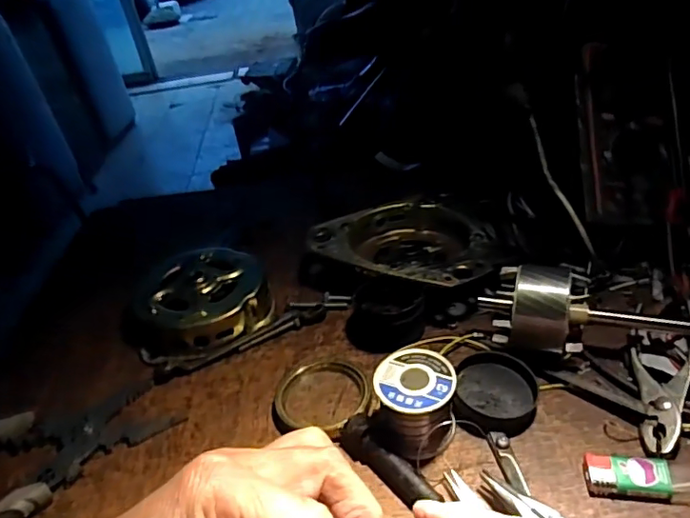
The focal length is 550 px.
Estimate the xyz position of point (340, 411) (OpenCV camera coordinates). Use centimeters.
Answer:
(-0.3, 10.9, 39.5)

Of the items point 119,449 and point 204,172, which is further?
point 204,172

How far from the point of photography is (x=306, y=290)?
51.7 cm

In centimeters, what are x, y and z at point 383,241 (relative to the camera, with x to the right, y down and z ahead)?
(3.9, -1.8, 55.3)

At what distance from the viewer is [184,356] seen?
1.487ft

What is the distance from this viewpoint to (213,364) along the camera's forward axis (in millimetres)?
450

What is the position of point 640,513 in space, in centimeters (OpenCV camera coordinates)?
(17.2, 14.8, 30.8)

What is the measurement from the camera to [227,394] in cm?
42.2

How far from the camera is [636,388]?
0.37 meters

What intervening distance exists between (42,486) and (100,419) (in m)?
0.06

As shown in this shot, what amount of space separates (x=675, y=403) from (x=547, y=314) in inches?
3.89

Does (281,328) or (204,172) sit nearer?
(281,328)

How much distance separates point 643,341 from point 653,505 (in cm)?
13.2

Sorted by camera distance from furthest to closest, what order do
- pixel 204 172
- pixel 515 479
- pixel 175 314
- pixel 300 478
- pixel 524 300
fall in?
pixel 204 172, pixel 175 314, pixel 524 300, pixel 515 479, pixel 300 478

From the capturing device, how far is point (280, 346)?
46.0 cm

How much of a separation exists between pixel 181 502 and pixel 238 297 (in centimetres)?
26.1

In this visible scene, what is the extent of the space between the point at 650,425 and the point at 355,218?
31.4cm

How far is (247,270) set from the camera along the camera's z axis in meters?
0.51

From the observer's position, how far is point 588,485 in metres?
0.33

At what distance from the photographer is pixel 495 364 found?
40.3cm

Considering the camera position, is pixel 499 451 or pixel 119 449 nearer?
pixel 499 451

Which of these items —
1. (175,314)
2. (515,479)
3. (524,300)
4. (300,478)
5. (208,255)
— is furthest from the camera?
(208,255)

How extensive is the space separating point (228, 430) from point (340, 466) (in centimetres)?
17.3
